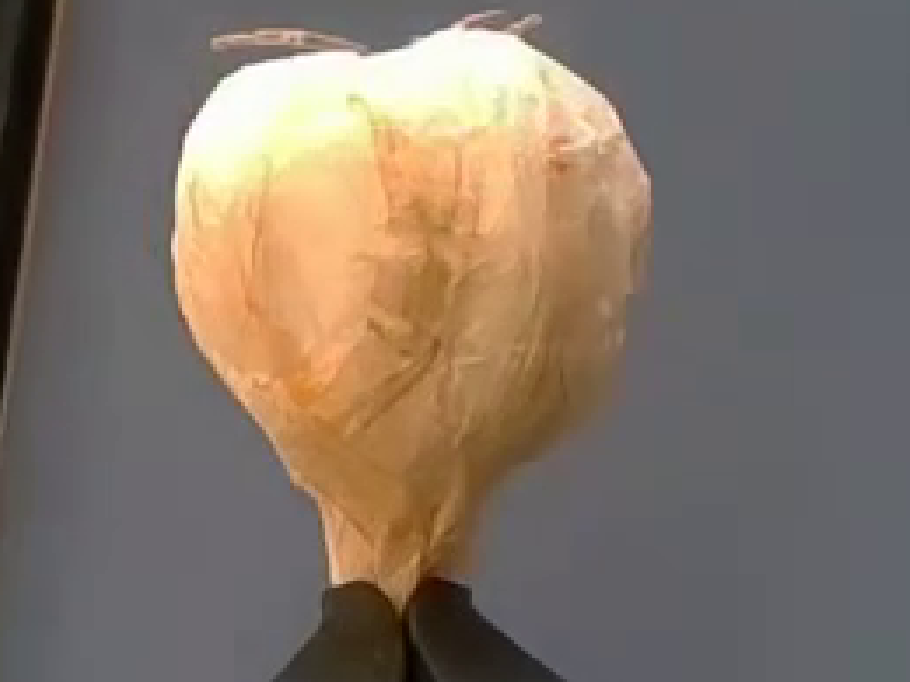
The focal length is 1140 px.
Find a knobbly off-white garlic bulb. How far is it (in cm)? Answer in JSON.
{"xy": [411, 197], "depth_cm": 9.9}
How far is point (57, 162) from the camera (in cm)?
33.3
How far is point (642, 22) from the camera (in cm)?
30.3
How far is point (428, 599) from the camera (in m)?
0.099
